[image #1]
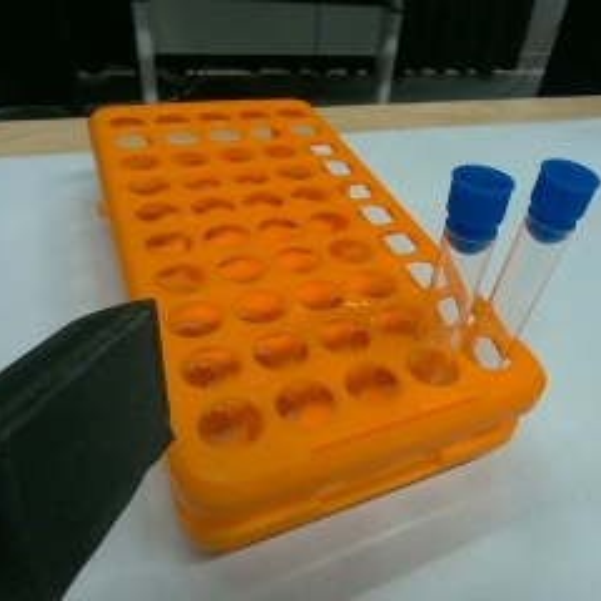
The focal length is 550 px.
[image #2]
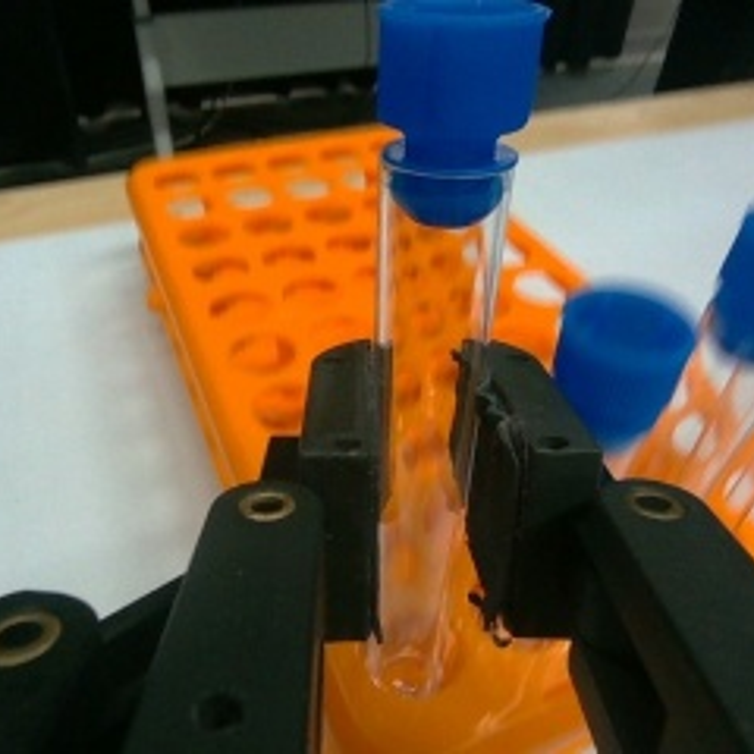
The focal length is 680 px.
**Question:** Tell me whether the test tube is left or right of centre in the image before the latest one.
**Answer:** right

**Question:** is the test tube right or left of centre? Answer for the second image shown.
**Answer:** right

